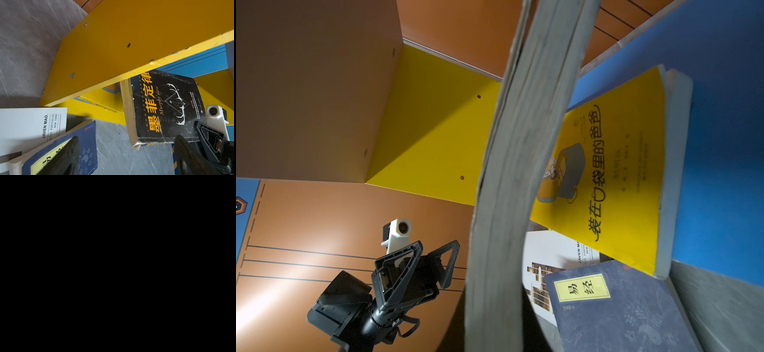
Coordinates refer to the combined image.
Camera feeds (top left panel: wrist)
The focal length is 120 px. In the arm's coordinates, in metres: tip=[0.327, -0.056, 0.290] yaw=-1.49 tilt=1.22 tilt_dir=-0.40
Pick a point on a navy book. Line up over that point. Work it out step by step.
Navy book: pixel (90, 147)
Going straight down, the gripper lands at: (21, 146)
Offset right in the picture ≈ 0.154 m
Offset up in the picture ≈ 0.000 m
Picture right, in the arm's axes = (cos(yaw), sin(yaw)) = (cos(-1.49), sin(-1.49)) = (0.081, -0.997)
Picture up, in the arm's axes = (-sin(yaw), cos(yaw)) = (0.997, 0.081)
Move = offset right × picture right + offset up × picture up = 0.154 × (0.081, -0.997) + 0.000 × (0.997, 0.081) = (0.012, -0.154) m
Target = tip + move = (0.327, -0.056) + (0.012, -0.154) = (0.339, -0.210) m
Length of the move = √(0.012² + (-0.154)²) = 0.154 m
Lined up already (within 0.02 m)? 0.154 ≥ 0.02, so no
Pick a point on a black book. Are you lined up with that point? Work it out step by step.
Black book: pixel (166, 109)
Going straight down, the gripper lands at: (21, 146)
Offset right in the picture ≈ 0.157 m
Offset up in the picture ≈ 0.059 m
Picture right, in the arm's axes = (cos(yaw), sin(yaw)) = (cos(-1.49), sin(-1.49)) = (0.081, -0.997)
Picture up, in the arm's axes = (-sin(yaw), cos(yaw)) = (0.997, 0.081)
Move = offset right × picture right + offset up × picture up = 0.157 × (0.081, -0.997) + 0.059 × (0.997, 0.081) = (0.072, -0.152) m
Target = tip + move = (0.327, -0.056) + (0.072, -0.152) = (0.399, -0.208) m
Length of the move = √(0.072² + (-0.152)²) = 0.168 m
Lined up (within 0.02 m)? 0.168 ≥ 0.02, so no
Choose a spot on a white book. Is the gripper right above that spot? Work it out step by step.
White book: pixel (13, 128)
Going straight down, the gripper lands at: (21, 146)
Offset right in the picture ≈ -0.023 m
Offset up in the picture ≈ 0.028 m
Picture right, in the arm's axes = (cos(yaw), sin(yaw)) = (cos(-1.49), sin(-1.49)) = (0.081, -0.997)
Picture up, in the arm's axes = (-sin(yaw), cos(yaw)) = (0.997, 0.081)
Move = offset right × picture right + offset up × picture up = -0.023 × (0.081, -0.997) + 0.028 × (0.997, 0.081) = (0.026, 0.025) m
Target = tip + move = (0.327, -0.056) + (0.026, 0.025) = (0.353, -0.031) m
Length of the move = √(0.026² + 0.025²) = 0.036 m
Lined up (within 0.02 m)? 0.036 ≥ 0.02, so no
